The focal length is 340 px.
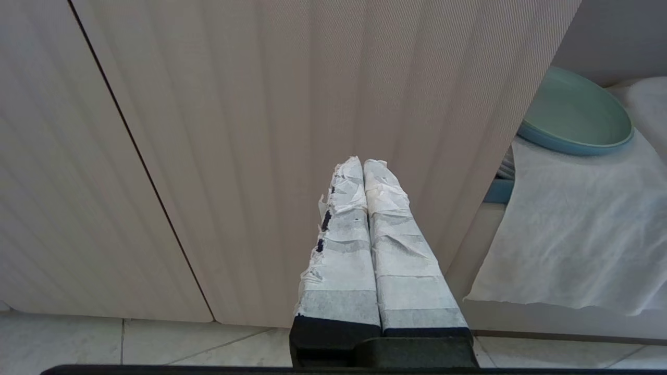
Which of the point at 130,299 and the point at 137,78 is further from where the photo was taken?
the point at 130,299

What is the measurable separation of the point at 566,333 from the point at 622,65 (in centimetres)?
52.5

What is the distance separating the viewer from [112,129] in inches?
14.01

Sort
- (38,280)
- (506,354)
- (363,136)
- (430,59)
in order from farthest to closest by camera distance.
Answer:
(506,354) → (38,280) → (363,136) → (430,59)

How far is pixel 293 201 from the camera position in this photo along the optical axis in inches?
16.50

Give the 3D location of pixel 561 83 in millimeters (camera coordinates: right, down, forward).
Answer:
(358, -170, 531)

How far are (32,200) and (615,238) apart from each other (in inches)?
31.04

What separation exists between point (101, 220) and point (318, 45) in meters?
0.386

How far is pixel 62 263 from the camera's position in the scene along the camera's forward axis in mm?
543

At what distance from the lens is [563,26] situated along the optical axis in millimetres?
271

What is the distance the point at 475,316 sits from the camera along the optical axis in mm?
636

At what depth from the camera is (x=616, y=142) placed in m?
0.446

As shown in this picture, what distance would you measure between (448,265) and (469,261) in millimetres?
47

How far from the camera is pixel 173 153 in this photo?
37.5 cm

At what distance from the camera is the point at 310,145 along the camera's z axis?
35.9cm

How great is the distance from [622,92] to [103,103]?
0.762 m

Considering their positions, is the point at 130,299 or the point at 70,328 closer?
the point at 130,299

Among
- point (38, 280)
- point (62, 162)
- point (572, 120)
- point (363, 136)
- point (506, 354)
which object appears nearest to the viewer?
point (363, 136)

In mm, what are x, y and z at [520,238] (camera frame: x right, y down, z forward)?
(264, 66, 479)

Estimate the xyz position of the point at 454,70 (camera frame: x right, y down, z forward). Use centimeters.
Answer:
(10.6, -10.7, 29.9)

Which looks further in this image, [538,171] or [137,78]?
[538,171]

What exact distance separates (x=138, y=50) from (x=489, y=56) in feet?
0.997

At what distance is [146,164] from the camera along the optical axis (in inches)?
15.25
